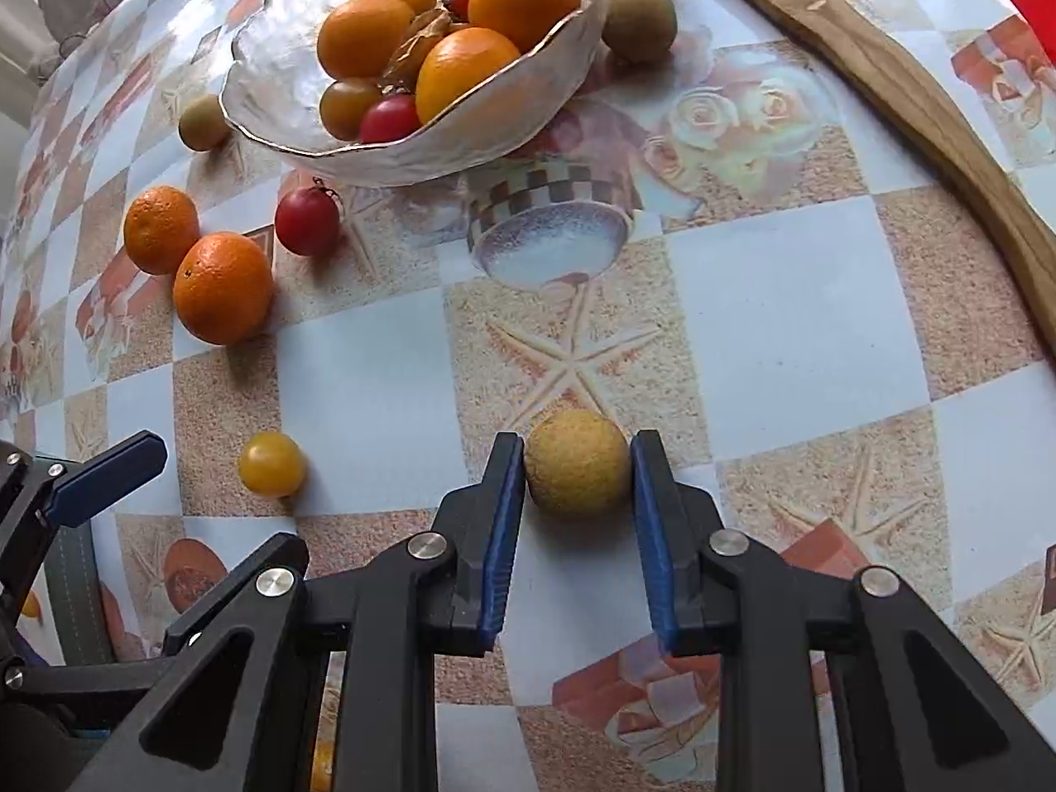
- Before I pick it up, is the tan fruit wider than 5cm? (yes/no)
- no
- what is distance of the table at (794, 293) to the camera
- Close to 13.0cm.
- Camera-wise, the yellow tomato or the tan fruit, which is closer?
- The tan fruit sits closer.
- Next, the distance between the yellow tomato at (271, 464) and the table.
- My estimate is 16.0cm.
